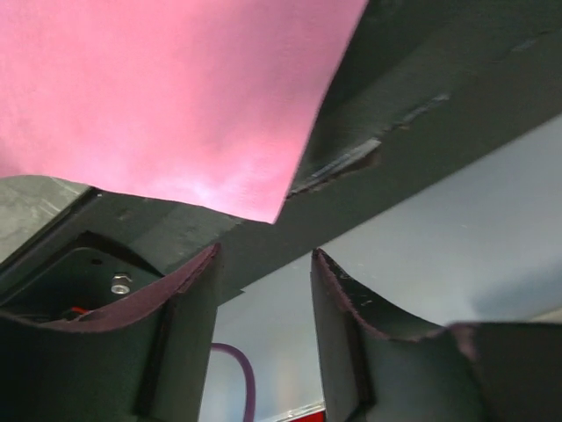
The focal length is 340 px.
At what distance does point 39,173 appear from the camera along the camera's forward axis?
155 mm

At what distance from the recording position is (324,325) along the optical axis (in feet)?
0.33

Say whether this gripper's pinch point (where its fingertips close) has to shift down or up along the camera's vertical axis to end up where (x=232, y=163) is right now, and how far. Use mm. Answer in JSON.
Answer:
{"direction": "up", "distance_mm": 42}

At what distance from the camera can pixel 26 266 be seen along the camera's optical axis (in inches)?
8.05

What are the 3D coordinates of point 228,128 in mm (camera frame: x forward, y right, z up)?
(151, -22, 37)

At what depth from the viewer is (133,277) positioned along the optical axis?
0.22 meters

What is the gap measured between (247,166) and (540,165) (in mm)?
174

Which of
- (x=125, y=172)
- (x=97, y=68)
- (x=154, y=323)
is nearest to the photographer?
(x=154, y=323)

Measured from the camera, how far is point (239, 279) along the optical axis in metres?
0.24

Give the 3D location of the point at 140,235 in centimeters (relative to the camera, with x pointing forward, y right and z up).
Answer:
(19.5, -7.9, -1.2)

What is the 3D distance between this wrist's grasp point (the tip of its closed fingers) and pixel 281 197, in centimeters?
4.2

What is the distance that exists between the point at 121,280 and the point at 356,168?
0.527 feet

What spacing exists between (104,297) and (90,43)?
16.7 centimetres

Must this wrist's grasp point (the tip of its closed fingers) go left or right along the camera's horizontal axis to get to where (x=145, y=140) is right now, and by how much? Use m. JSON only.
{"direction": "left", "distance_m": 0.053}

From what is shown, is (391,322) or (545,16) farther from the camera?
(545,16)

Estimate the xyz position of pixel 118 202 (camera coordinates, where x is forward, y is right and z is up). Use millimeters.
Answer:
(175, -82, 5)

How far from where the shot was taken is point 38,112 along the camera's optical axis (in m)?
0.13

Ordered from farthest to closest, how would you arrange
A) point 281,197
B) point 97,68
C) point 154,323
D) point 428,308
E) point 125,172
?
point 428,308
point 281,197
point 125,172
point 97,68
point 154,323

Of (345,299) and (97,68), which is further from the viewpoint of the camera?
(97,68)

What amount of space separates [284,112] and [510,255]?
24.2 centimetres

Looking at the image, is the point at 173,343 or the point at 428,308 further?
the point at 428,308

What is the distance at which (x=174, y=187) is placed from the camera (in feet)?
0.55

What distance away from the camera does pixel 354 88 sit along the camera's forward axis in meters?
0.14

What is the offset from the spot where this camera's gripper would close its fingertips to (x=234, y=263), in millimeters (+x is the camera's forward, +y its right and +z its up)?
(77, -24, -15)

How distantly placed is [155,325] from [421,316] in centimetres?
34.0

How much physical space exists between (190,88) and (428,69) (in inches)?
3.87

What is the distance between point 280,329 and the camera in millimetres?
323
